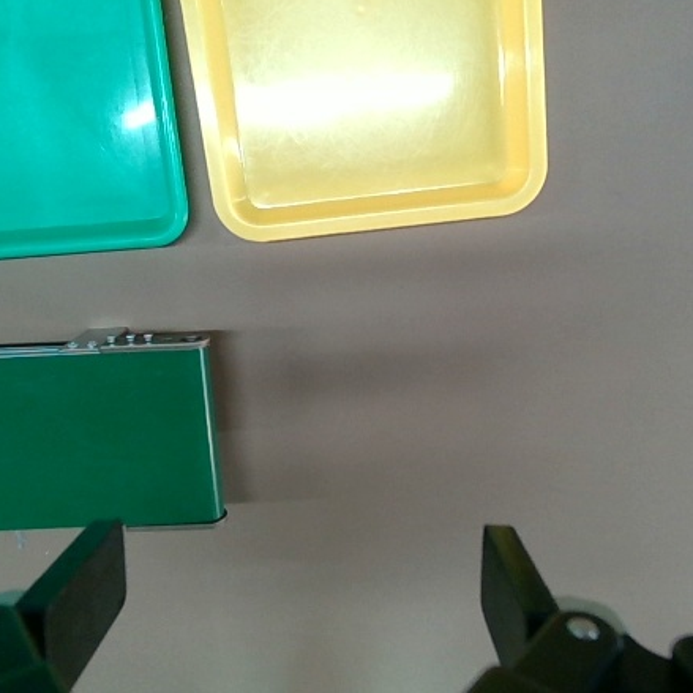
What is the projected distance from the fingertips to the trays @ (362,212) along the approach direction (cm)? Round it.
34
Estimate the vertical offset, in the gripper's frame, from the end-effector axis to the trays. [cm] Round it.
10 up
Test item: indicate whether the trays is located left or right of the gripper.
right
